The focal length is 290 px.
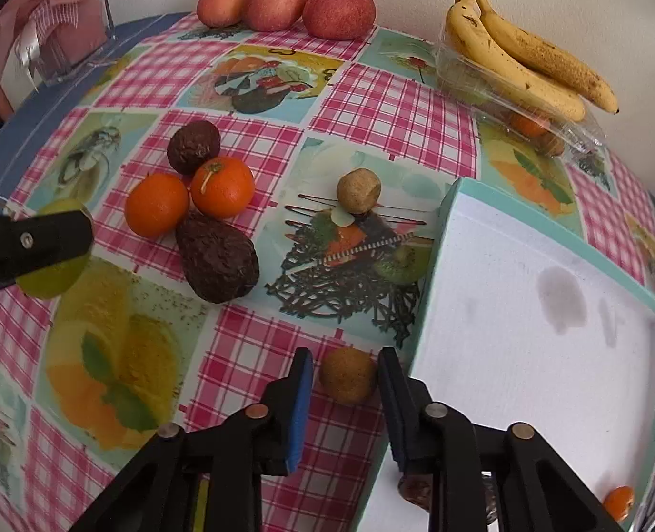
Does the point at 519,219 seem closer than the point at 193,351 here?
No

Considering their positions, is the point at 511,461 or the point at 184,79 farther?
the point at 184,79

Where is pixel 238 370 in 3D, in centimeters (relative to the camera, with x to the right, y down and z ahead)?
(-4.4, 5.1, 13.3)

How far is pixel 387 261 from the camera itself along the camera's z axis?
160mm

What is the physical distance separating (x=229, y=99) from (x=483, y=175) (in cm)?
20.1

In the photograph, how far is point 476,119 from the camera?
21.6 cm

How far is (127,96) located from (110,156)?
8.3cm

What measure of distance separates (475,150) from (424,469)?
0.704ft

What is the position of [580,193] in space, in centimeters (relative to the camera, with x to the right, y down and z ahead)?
(24.7, -7.6, 20.0)

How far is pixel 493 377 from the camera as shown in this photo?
0.443 ft

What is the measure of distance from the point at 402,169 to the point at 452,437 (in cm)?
16.2

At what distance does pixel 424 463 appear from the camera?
2.31 inches

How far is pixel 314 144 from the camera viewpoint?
18.2 centimetres

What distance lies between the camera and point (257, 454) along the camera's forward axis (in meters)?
0.061

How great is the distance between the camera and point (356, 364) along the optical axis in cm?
11.7

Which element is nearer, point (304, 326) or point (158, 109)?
point (304, 326)

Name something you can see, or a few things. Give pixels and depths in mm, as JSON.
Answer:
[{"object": "small brown fruit", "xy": [348, 376], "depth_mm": 115}, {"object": "teal-rimmed white tray", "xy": [553, 316], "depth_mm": 150}]

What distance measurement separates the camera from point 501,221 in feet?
0.527
